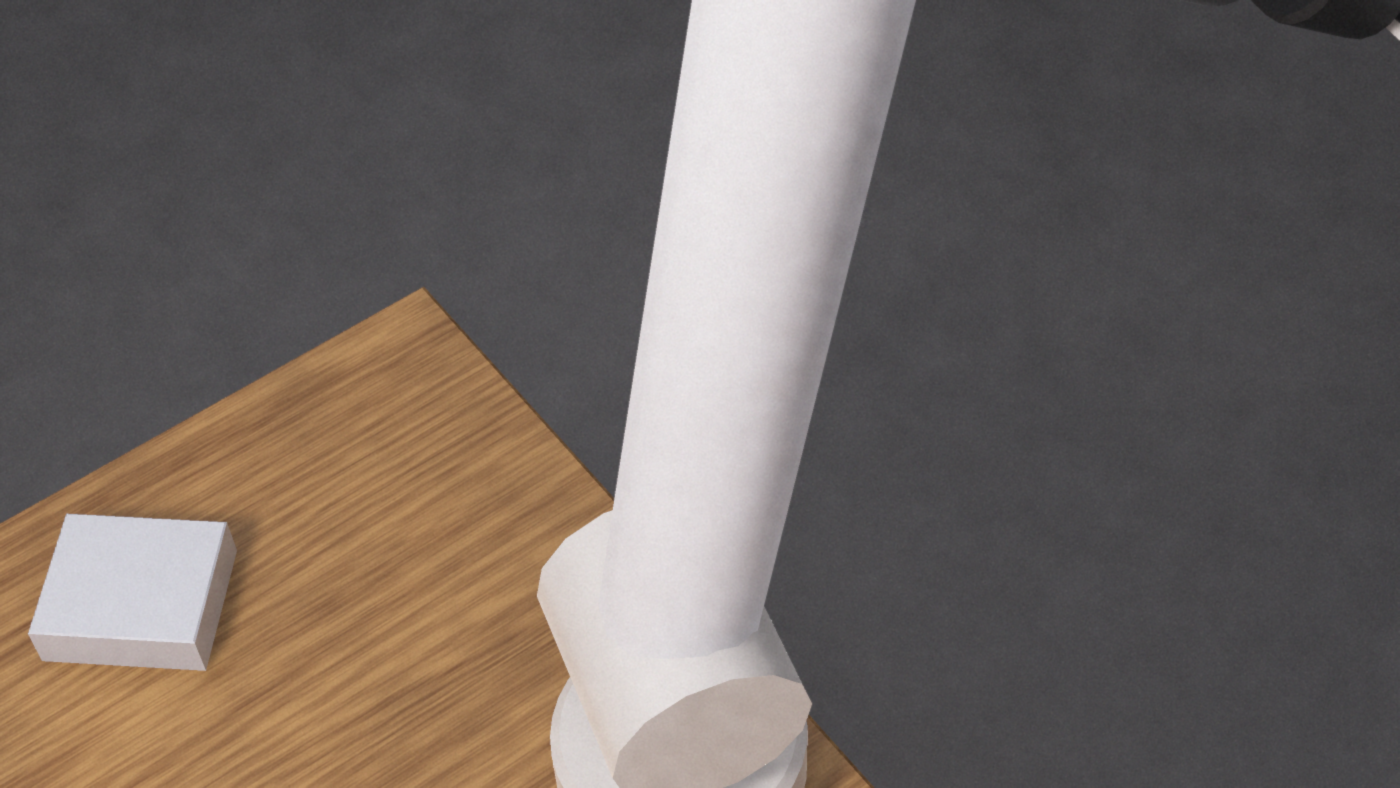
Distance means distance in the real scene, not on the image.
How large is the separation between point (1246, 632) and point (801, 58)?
125.3 centimetres

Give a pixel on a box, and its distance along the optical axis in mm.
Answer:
(134, 592), 933 mm

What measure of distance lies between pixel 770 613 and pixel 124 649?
2.899ft

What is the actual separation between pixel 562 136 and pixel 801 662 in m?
0.62

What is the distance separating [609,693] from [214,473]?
0.952 ft

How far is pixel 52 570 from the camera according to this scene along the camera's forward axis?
942mm

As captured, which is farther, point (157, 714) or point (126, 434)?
point (126, 434)

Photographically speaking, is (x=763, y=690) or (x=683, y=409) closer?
(x=683, y=409)

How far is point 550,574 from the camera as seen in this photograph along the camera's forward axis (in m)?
0.83

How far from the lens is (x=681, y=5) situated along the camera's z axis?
7.205 feet

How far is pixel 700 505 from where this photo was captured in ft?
2.35

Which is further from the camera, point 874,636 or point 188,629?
point 874,636

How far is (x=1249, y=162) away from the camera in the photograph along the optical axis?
2039 mm

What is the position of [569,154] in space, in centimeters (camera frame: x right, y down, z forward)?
(-12.3, -22.5, 207.5)

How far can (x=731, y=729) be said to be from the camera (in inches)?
31.51

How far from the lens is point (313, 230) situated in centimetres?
202.7

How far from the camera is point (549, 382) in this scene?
1.91 meters

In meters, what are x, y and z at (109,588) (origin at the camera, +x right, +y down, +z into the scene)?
(-0.250, 0.082, 0.935)
